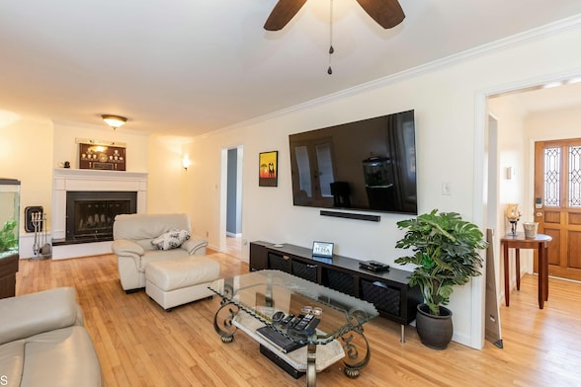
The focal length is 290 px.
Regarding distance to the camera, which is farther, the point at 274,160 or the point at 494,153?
the point at 274,160

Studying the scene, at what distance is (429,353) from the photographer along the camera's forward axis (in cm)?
232

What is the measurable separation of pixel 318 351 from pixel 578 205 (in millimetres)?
4434

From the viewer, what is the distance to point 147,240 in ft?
13.1

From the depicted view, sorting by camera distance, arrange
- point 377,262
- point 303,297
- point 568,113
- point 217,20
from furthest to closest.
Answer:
point 568,113, point 377,262, point 303,297, point 217,20

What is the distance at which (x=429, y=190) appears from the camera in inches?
106

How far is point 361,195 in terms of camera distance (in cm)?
315

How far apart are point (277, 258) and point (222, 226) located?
7.64 feet

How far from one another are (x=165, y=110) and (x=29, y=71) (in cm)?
159

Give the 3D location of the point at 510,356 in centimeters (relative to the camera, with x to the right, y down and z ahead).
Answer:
(173, 129, 228)

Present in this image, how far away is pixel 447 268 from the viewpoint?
2191 mm

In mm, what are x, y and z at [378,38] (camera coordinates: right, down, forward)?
(679, -1197, 2190)

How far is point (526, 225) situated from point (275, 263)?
3.05m

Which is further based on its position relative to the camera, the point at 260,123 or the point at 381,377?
the point at 260,123

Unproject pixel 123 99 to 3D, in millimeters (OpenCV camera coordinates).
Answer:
(-2226, -1256, 3812)

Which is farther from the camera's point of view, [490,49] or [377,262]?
[377,262]

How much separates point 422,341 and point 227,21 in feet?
9.64

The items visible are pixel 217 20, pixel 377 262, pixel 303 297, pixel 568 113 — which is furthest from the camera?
pixel 568 113

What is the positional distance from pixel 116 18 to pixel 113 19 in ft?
0.10

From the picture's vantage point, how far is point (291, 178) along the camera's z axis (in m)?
4.07

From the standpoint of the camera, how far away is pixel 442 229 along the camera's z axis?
2.18 metres

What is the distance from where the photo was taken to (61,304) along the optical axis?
176 cm

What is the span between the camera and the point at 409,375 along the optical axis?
6.70 feet
